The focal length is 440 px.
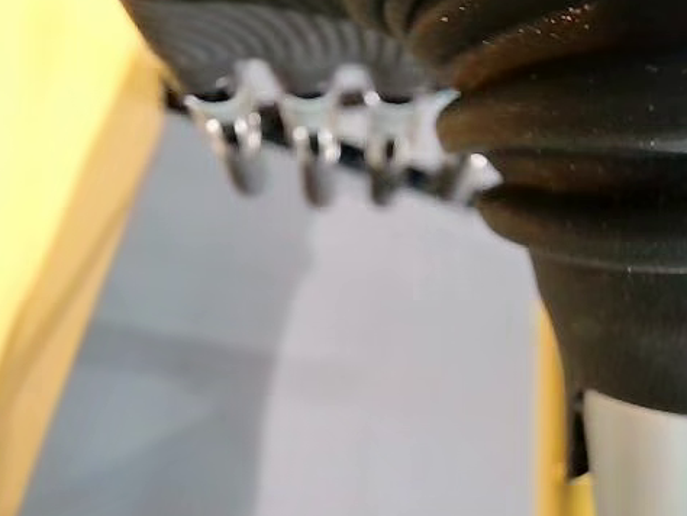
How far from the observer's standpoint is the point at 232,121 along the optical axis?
0.142 metres

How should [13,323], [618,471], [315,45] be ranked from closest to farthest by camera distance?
[618,471]
[315,45]
[13,323]

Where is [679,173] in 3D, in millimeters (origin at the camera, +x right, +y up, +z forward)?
(38, 9, 51)

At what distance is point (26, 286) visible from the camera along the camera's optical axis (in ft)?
1.023

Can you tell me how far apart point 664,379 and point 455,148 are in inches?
2.03

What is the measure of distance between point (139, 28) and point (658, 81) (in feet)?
0.316

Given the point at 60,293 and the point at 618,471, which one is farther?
the point at 60,293

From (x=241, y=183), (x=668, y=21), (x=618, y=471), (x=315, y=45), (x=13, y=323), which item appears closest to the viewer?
(x=668, y=21)

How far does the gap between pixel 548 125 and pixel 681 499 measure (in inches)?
2.49

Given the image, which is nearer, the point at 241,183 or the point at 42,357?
the point at 241,183

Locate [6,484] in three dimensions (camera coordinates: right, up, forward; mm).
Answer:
(-290, -196, 361)

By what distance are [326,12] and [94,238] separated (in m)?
0.415

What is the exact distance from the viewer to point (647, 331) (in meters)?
0.073

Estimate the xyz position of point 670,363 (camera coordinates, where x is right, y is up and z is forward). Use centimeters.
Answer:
(5.3, -1.7, 7.2)

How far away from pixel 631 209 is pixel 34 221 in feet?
1.131

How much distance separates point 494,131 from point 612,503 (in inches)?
2.64

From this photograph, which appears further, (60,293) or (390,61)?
(60,293)

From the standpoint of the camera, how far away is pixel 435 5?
0.214ft

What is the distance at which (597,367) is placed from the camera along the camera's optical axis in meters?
0.080

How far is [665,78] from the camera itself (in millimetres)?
50

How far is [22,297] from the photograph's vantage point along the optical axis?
31.0 cm

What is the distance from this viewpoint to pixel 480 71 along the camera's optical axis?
68mm

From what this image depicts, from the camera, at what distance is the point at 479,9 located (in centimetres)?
6.1
